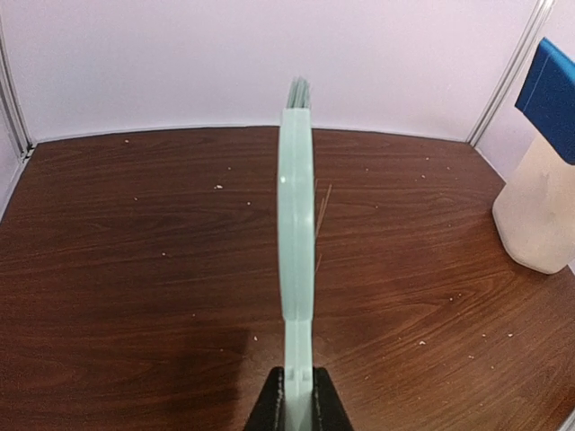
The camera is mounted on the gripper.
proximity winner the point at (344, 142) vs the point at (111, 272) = point at (111, 272)
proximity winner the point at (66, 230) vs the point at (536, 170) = point at (66, 230)
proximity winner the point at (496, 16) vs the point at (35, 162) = point at (35, 162)
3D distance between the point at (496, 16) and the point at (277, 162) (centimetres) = 68
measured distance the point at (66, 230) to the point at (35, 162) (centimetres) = 21
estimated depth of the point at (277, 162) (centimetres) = 51
